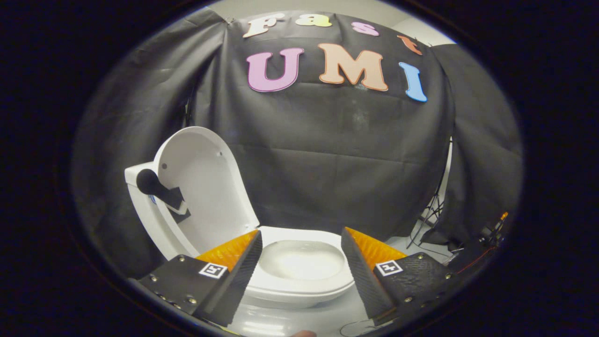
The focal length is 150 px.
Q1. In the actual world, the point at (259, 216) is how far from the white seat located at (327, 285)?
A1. 25 inches

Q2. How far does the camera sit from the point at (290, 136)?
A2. 28 inches

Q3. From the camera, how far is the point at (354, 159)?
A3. 28 inches

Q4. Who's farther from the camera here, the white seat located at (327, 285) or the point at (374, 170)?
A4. the point at (374, 170)

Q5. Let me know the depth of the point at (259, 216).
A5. 33 inches

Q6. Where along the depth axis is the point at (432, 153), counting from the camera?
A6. 25 inches

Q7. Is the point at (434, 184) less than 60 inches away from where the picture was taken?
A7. yes

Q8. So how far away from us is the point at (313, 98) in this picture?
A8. 25 inches

